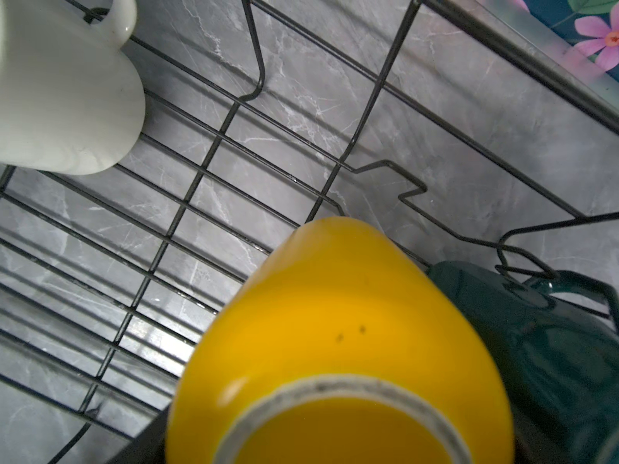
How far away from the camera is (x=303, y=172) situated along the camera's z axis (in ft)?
0.661

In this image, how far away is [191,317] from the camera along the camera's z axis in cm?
20.9

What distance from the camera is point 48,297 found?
0.210 meters

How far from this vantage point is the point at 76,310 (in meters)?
0.211

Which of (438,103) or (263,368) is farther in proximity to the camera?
(438,103)

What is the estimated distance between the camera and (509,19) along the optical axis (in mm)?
201

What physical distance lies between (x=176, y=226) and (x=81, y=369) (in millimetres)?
125

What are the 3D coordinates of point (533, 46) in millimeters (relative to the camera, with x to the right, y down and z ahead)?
(190, -147, 200)

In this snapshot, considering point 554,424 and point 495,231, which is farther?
point 495,231

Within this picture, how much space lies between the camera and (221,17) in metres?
0.198

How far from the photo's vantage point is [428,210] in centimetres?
20.2

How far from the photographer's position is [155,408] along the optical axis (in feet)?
0.701

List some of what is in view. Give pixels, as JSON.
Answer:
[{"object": "dark green mug", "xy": [551, 353]}]

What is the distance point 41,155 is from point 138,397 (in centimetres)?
16.9

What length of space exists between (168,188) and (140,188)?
0.020 m

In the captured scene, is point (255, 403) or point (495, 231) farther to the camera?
point (495, 231)

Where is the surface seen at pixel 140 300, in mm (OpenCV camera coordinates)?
(-126, 48, 209)

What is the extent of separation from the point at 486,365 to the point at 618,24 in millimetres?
290
